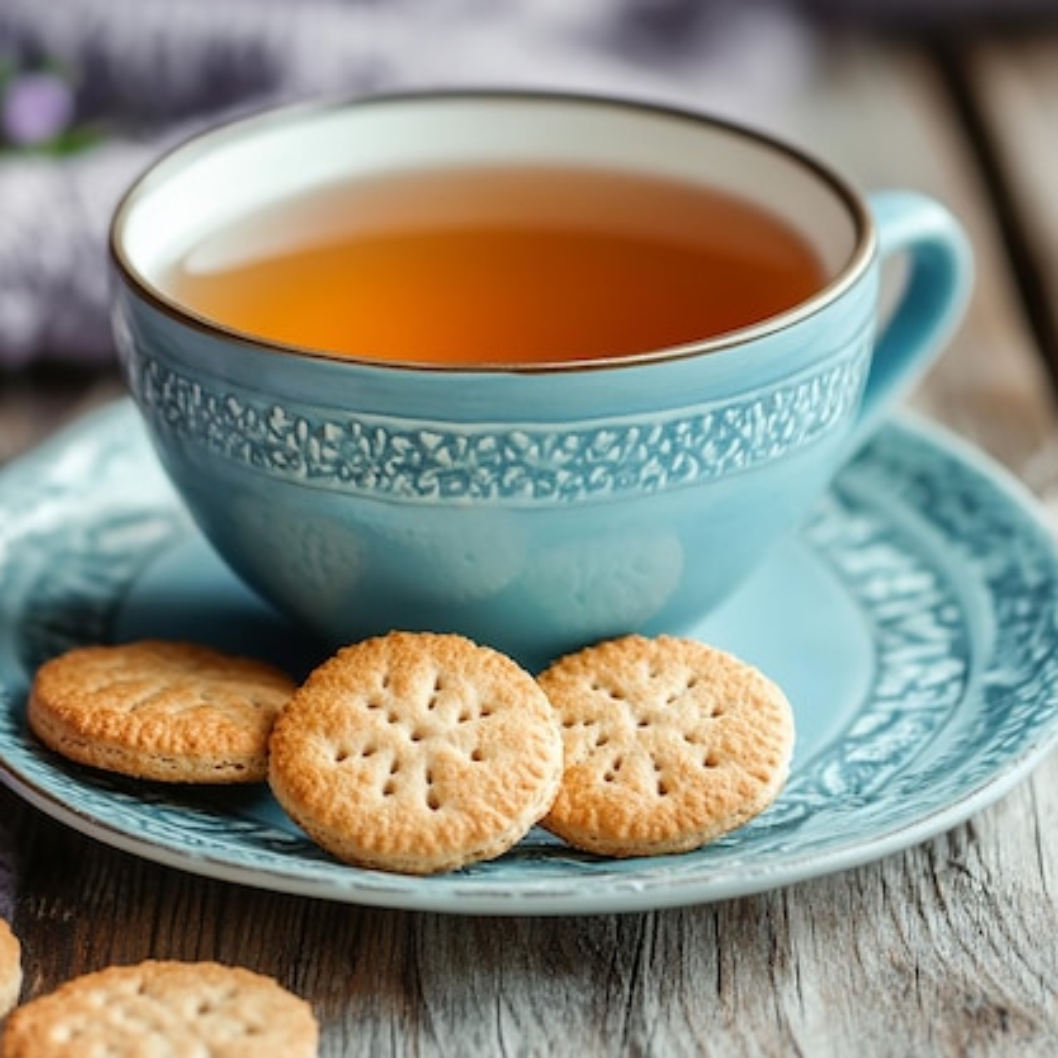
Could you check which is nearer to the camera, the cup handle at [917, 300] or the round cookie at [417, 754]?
The round cookie
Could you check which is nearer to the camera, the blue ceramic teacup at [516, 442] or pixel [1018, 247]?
The blue ceramic teacup at [516, 442]
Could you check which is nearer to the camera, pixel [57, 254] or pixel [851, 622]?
Pixel [851, 622]
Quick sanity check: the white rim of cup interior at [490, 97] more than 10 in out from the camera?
Yes
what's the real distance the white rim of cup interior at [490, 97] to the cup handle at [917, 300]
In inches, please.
2.8 in
